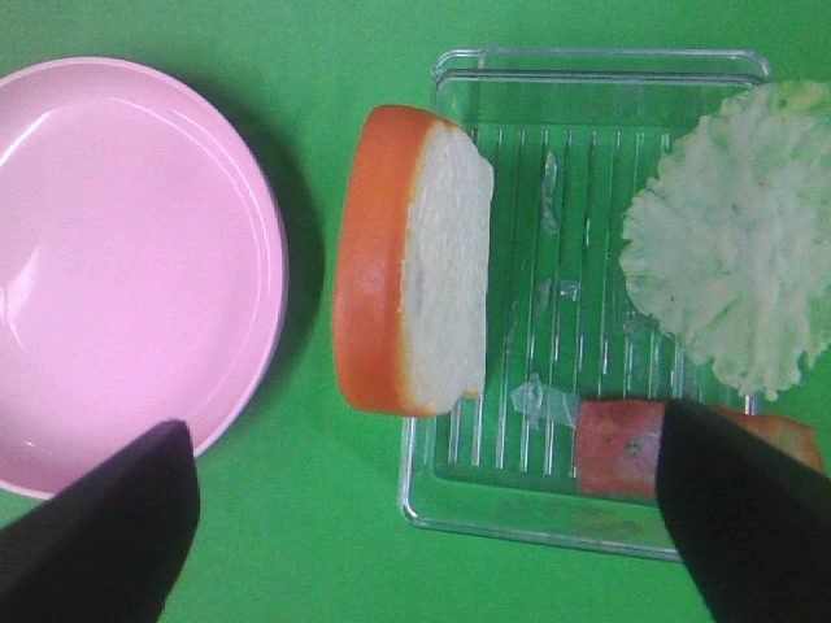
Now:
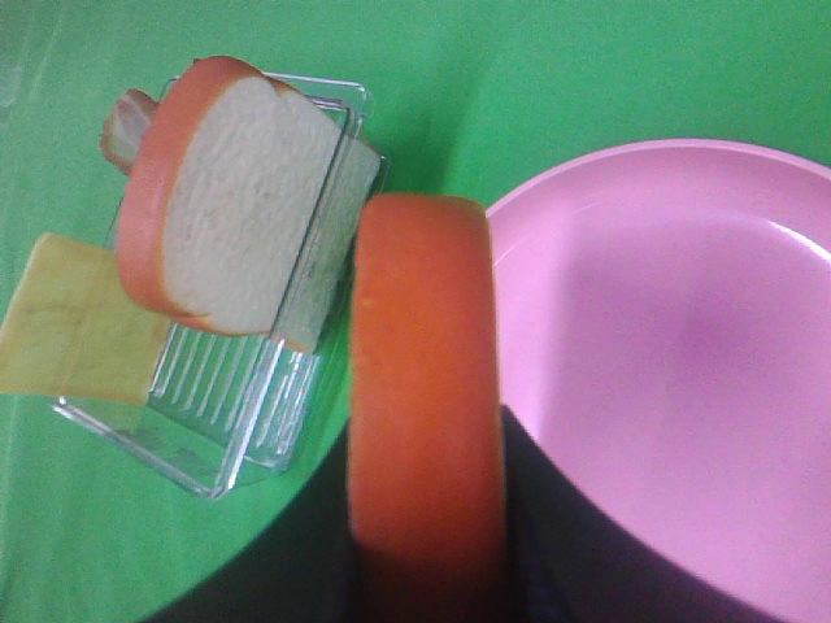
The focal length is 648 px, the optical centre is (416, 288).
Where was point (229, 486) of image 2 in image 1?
out of view
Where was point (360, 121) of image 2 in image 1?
out of view
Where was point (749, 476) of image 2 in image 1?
[163, 298]
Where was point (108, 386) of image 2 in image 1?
out of view
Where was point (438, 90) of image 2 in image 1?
out of view
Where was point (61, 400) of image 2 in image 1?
out of view
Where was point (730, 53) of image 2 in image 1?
out of view
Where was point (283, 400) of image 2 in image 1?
out of view
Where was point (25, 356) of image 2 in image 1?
out of view
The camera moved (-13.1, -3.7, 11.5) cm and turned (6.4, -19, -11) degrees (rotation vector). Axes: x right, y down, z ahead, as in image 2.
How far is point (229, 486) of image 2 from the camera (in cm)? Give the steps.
In image 1: out of view, so can't triangulate
Depth by eye ≈ 28.1 cm
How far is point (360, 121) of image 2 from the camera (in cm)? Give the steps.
In image 1: out of view, so can't triangulate
Depth by eye ≈ 29.7 cm
